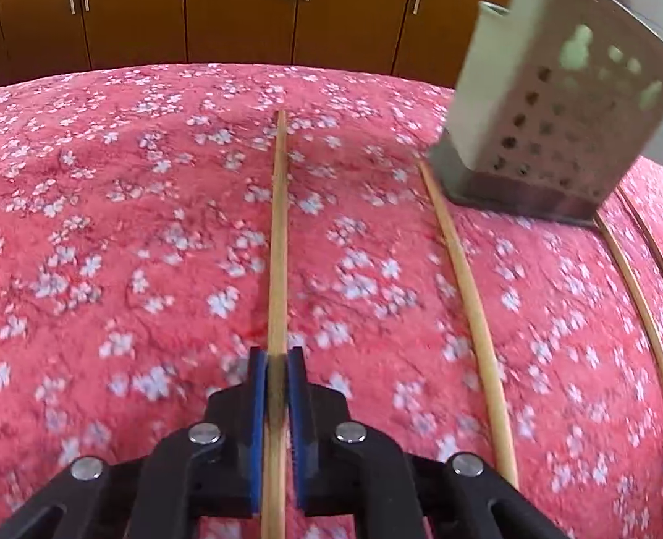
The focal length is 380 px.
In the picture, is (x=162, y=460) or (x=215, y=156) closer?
(x=162, y=460)

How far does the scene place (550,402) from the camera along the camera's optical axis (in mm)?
136

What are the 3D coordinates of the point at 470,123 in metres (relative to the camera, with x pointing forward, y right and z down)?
(0.183, 0.076, -0.077)

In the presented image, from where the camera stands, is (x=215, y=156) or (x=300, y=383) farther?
(x=215, y=156)

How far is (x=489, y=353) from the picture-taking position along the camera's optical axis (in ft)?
0.46

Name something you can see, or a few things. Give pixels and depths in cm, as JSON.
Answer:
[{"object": "bamboo chopstick", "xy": [278, 234], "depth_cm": 16.1}, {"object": "perforated grey utensil holder", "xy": [554, 110], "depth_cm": 15.6}]

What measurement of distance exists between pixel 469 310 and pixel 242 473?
120 millimetres

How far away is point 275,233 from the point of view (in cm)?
16.1

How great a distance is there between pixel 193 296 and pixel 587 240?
0.789 ft

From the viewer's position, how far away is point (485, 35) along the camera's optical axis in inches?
6.11

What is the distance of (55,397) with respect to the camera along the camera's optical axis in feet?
0.33

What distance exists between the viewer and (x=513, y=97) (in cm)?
15.3

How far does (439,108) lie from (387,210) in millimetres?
141

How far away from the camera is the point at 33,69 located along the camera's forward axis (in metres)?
0.96

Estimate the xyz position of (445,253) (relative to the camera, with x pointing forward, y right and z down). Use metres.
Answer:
(0.176, 0.054, -0.007)

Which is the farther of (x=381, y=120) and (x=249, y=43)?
(x=249, y=43)

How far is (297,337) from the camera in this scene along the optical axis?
13.6 cm

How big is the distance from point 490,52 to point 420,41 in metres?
1.29
